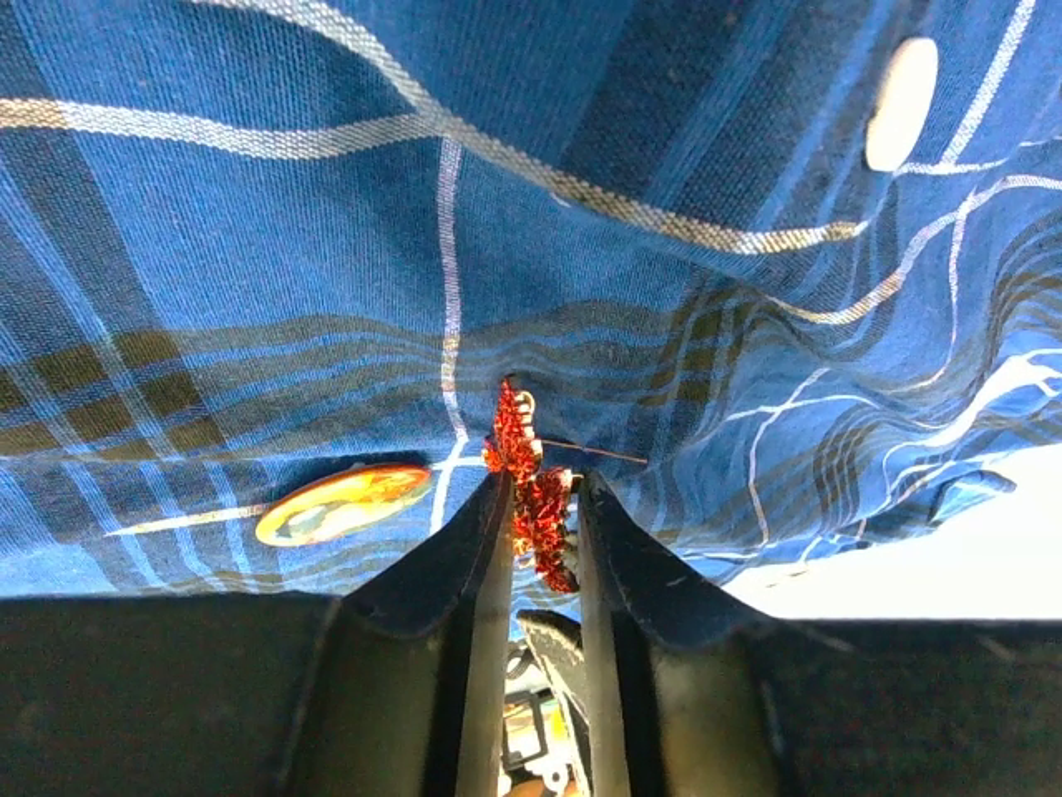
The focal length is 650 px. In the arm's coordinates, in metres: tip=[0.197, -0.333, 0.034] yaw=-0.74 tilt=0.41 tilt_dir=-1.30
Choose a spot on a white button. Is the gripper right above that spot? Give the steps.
White button: pixel (905, 95)
Spot straight below the gripper: (543, 483)
Error right in the picture: about 0.037 m
Error up in the picture: about 0.097 m
Picture right, in the arm's axes = (cos(yaw), sin(yaw)) = (cos(-0.74), sin(-0.74)) = (0.738, -0.674)
Picture up, in the arm's axes = (-sin(yaw), cos(yaw)) = (0.674, 0.738)
Move = error right * picture right + error up * picture up = 0.037 * (0.738, -0.674) + 0.097 * (0.674, 0.738) = (0.093, 0.047) m
Goal = tip + move = (0.197, -0.333) + (0.093, 0.047) = (0.290, -0.286) m
Distance to move = sqrt(0.093^2 + 0.047^2) = 0.104 m
Lined up (within 0.02 m)? 0.104 >= 0.02, so no
